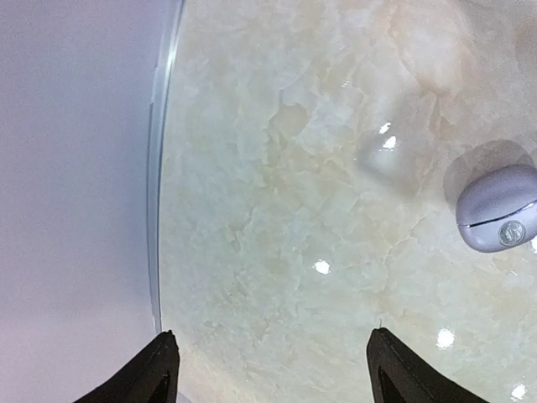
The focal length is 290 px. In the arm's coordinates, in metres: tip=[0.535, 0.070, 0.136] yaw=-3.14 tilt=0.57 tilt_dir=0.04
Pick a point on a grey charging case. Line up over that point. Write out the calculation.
Grey charging case: at (497, 206)
Where the gripper would land: (371, 204)
Offset right in the image ~ 0.080 m
Offset up in the image ~ 0.027 m
Image right, in the arm's axes = (cos(yaw), sin(yaw)) = (cos(-3.14), sin(-3.14)) = (-1.000, -0.002)
Image up, in the arm's axes = (-sin(yaw), cos(yaw)) = (0.002, -1.000)
Move = offset right * image right + offset up * image up = 0.080 * (-1.000, -0.002) + 0.027 * (0.002, -1.000) = (-0.080, -0.027) m
New position = tip + move = (0.535, 0.070) + (-0.080, -0.027) = (0.455, 0.043) m
Length of the move = sqrt((-0.080)**2 + (-0.027)**2) = 0.084 m
Lined up to begin with (within 0.02 m)? 0.084 >= 0.02, so no
